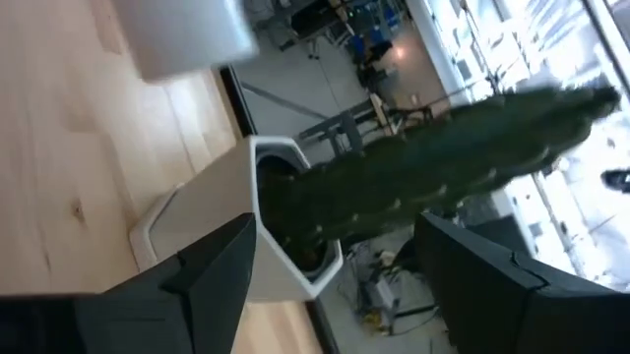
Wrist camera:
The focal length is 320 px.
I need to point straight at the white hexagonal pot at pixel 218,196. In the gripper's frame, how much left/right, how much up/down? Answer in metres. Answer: 0.081 metres left; 0.042 metres down
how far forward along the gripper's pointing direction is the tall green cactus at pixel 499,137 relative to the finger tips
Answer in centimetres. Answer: 10.4 centimetres
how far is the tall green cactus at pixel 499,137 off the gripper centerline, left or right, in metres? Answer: 0.109 metres right
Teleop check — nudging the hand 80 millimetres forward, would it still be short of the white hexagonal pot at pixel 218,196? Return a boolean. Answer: true
